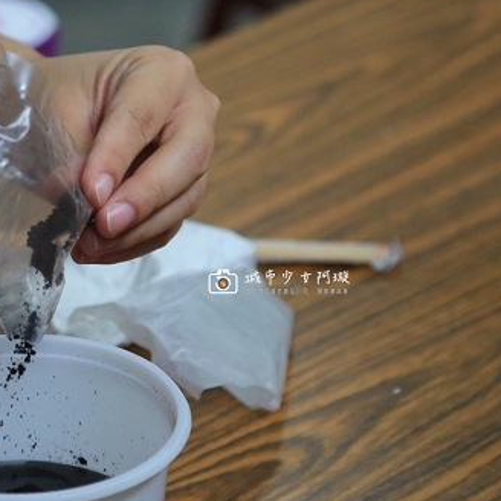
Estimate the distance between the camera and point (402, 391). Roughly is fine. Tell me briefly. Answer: The depth of point (402, 391) is 843mm.
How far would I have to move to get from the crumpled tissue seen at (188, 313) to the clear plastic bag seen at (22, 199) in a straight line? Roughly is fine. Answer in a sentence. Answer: The distance separating the crumpled tissue seen at (188, 313) and the clear plastic bag seen at (22, 199) is roughly 125mm.
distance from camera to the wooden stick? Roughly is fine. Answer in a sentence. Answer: The range from the camera to the wooden stick is 935mm.
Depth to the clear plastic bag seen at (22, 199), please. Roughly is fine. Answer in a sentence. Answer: The depth at the clear plastic bag seen at (22, 199) is 760mm.
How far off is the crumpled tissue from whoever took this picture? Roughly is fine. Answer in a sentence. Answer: Seen from the camera, the crumpled tissue lies at a depth of 857mm.
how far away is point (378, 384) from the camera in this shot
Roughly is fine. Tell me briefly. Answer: The range from the camera to point (378, 384) is 849mm.
